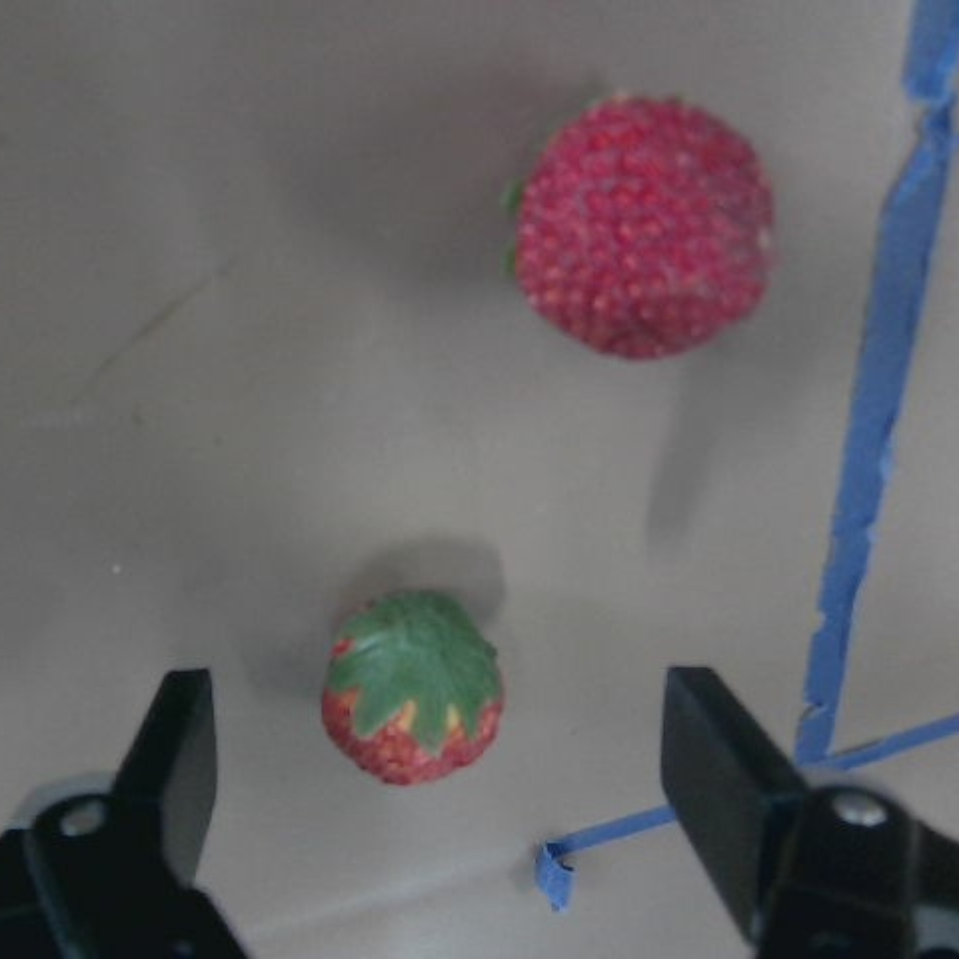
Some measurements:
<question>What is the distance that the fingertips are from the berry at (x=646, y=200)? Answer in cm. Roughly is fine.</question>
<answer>9</answer>
